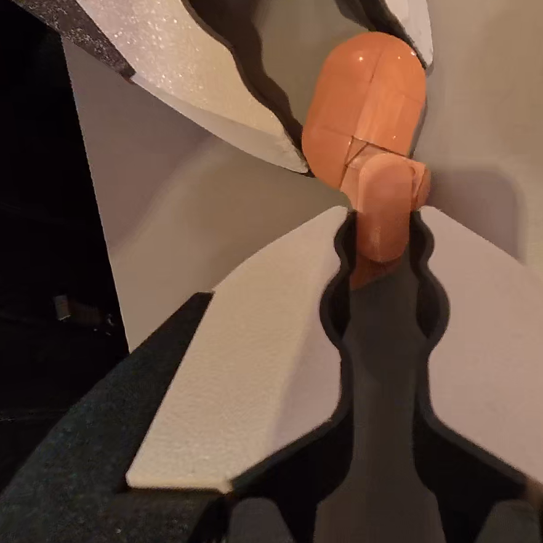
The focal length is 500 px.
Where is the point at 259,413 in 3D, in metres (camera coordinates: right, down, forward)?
(0.000, 0.020, 0.075)

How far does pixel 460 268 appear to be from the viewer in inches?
3.78

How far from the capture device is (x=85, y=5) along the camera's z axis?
133mm

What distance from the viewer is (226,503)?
0.218 feet

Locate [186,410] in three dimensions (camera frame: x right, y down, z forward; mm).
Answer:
(-11, 20, 78)

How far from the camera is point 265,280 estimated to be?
0.101 metres

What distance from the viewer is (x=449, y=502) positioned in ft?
0.237

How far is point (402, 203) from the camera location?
0.443 ft

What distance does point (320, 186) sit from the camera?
0.578ft

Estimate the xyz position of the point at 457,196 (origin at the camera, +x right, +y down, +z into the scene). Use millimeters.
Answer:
(62, -25, 152)

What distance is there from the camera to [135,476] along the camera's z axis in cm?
7.0

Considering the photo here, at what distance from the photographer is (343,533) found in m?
0.166
